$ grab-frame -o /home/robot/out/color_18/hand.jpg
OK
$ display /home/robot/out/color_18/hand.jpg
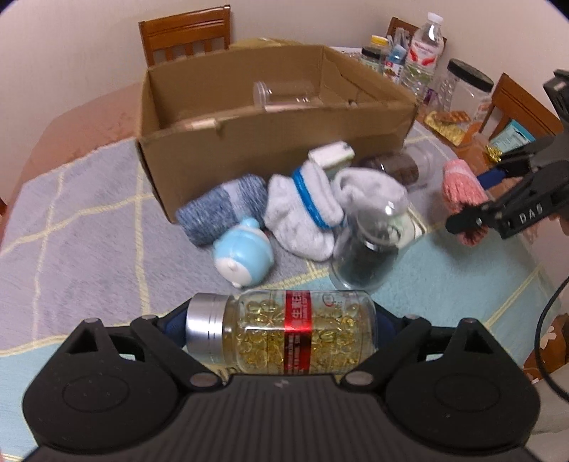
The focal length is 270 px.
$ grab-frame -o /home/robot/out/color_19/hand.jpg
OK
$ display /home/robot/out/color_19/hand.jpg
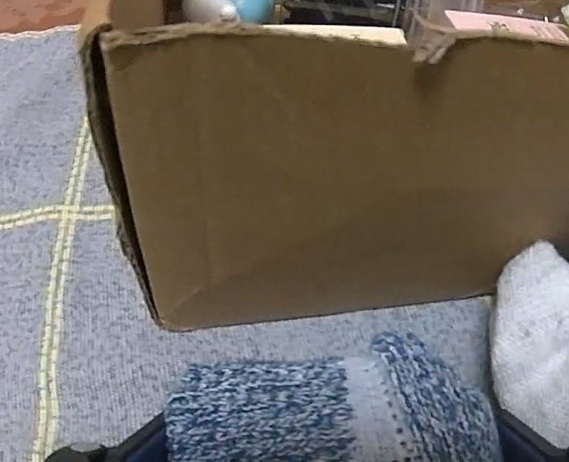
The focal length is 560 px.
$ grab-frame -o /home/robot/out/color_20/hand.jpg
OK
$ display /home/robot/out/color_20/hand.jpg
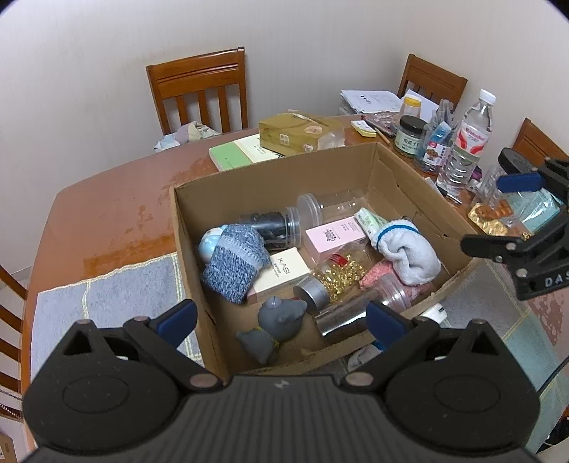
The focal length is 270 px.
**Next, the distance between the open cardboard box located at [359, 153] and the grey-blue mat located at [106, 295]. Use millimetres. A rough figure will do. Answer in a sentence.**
The direct distance between the open cardboard box located at [359, 153] and the grey-blue mat located at [106, 295] works out to 399 mm.

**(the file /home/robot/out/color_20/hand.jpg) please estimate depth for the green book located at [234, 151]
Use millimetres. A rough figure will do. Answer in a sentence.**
Looking through the camera, the green book located at [234, 151] is about 480 mm away.

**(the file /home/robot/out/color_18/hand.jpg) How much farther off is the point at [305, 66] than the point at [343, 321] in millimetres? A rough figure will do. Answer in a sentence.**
The depth gap between the point at [343, 321] and the farther point at [305, 66] is 253 mm.

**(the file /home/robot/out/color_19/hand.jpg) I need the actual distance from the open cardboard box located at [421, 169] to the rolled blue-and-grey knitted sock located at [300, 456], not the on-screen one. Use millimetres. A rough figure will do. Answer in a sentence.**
The distance from the open cardboard box located at [421, 169] to the rolled blue-and-grey knitted sock located at [300, 456] is 70 mm.

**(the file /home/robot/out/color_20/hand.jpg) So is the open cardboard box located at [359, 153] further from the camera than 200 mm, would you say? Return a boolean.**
True

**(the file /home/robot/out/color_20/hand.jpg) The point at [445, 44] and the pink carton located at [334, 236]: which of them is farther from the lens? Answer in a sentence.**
In terms of distance to the camera, between the point at [445, 44] and the pink carton located at [334, 236] the larger belongs to the point at [445, 44].

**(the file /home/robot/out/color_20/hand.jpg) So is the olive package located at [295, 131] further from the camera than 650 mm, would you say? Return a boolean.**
False

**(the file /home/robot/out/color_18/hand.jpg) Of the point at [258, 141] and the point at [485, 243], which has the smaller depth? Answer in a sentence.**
Between the point at [258, 141] and the point at [485, 243], the one that comes first in depth is the point at [258, 141].

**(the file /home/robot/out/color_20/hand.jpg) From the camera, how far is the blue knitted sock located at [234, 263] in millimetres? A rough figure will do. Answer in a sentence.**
The depth of the blue knitted sock located at [234, 263] is 263 mm.

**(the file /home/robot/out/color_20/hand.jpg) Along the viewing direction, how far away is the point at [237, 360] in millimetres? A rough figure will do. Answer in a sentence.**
The scene depth at the point at [237, 360] is 247 mm.

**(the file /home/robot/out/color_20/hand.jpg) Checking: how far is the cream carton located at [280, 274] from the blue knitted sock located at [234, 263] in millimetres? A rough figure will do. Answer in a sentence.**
Going straight from the cream carton located at [280, 274] to the blue knitted sock located at [234, 263] covers 61 mm.

